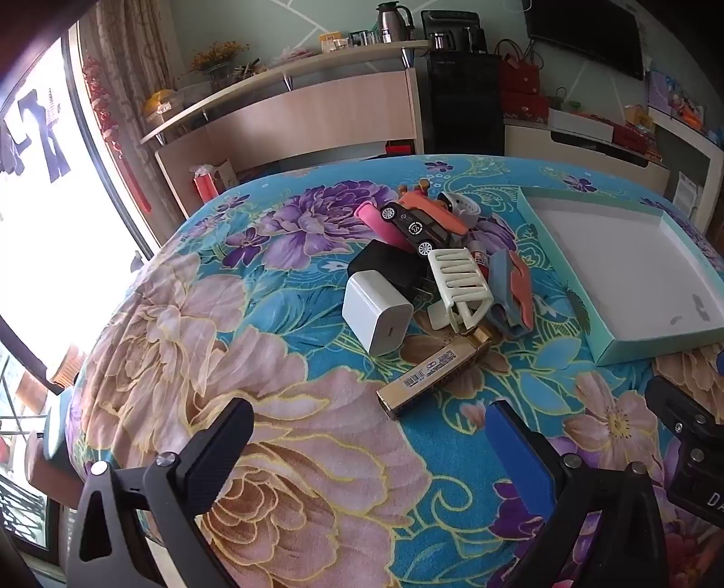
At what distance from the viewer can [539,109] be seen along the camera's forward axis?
942 mm

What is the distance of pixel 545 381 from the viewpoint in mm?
151

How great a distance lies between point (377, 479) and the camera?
0.134 metres

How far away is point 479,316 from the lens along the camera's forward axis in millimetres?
162

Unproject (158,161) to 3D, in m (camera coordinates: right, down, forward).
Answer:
(-1.037, -0.783, 0.919)

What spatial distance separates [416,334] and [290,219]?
0.244 metres

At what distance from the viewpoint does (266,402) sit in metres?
0.176

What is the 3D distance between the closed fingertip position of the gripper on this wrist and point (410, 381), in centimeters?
3.3

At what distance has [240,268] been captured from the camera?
0.291 m

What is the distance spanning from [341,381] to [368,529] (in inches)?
3.74

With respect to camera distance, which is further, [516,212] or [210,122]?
[210,122]

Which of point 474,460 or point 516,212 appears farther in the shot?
point 516,212

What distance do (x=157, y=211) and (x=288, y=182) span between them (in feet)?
3.990

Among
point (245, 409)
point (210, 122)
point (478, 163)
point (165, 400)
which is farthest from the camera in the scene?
point (210, 122)

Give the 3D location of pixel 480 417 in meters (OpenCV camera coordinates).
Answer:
(0.066, 0.057, 0.146)

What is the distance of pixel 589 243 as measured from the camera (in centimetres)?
22.8

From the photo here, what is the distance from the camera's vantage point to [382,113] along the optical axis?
1.133 meters

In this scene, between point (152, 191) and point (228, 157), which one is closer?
point (152, 191)

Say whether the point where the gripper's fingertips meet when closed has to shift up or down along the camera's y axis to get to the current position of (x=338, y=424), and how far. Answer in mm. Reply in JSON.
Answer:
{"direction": "down", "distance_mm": 28}

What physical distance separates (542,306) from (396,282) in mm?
121

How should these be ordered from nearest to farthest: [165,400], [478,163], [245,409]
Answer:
[245,409] < [165,400] < [478,163]

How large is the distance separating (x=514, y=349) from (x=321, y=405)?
0.444 feet

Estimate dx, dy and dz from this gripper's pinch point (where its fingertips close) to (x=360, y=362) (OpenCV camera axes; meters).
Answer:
(-0.004, -0.005, 0.054)

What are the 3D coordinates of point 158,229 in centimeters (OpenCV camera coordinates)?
(-112.9, -48.6, 112.8)

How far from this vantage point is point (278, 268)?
27.4 cm

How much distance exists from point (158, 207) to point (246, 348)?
147.7cm

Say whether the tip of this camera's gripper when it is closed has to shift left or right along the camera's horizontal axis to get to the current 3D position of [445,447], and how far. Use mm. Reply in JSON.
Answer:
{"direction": "right", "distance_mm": 44}
